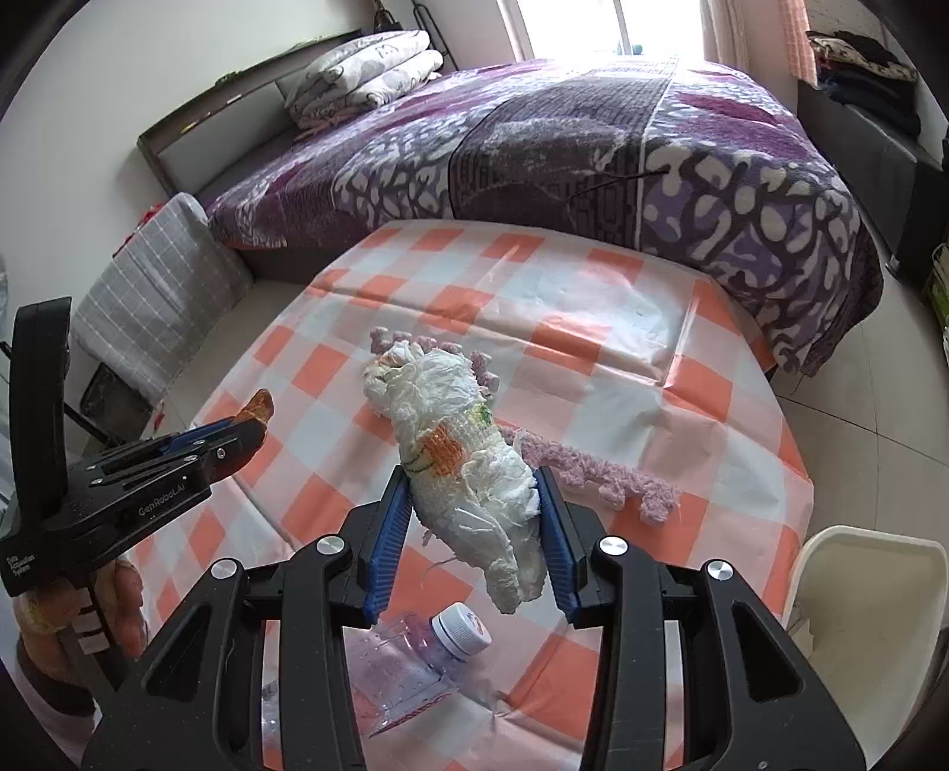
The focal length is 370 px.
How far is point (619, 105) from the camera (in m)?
0.400
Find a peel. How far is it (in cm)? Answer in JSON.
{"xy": [258, 407], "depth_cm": 20.3}
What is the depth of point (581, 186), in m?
0.361
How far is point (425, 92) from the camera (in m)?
1.133
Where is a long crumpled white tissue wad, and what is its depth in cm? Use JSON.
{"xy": [457, 439], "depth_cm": 10.8}
